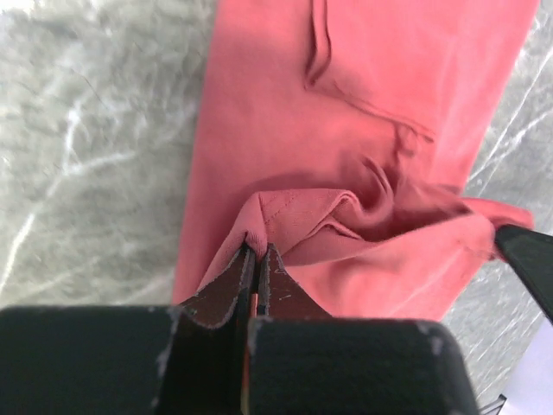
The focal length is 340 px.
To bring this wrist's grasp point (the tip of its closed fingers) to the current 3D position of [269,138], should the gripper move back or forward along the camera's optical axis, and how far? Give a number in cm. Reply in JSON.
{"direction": "forward", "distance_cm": 2.2}

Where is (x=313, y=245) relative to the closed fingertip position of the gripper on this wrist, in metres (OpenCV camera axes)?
(0.026, 0.001, 0.027)

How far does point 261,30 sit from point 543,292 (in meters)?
0.207

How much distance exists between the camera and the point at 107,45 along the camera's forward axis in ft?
0.418

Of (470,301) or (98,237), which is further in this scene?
(470,301)

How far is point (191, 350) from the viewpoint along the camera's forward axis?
4.2cm

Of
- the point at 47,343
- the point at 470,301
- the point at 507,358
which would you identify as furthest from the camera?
the point at 507,358

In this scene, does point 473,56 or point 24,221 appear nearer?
point 24,221

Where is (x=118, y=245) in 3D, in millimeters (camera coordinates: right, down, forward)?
(-74, 17, 160)

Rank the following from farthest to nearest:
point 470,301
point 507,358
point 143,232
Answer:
point 507,358, point 470,301, point 143,232

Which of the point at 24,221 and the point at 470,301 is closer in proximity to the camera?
the point at 24,221

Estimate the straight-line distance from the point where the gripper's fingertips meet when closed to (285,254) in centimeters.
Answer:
2.7

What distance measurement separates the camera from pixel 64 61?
123mm

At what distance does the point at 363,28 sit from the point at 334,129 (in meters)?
0.051

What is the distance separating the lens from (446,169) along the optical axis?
0.250m

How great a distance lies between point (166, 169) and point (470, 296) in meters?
0.372

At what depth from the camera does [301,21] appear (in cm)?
15.6

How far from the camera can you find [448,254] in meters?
0.214

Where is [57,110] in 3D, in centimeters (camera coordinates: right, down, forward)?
(-8.3, -3.8, 12.7)

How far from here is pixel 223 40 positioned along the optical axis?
0.145m

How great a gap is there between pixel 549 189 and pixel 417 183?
0.266 meters

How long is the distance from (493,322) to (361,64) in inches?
17.41

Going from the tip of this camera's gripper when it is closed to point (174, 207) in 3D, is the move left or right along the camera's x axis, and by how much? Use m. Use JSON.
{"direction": "left", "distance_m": 0.043}

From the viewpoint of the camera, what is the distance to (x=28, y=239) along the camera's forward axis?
0.457 feet

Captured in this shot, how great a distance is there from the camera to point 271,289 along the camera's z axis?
0.091 meters

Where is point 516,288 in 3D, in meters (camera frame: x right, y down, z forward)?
(0.322, 0.105, 0.447)

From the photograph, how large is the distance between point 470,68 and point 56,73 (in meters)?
0.240
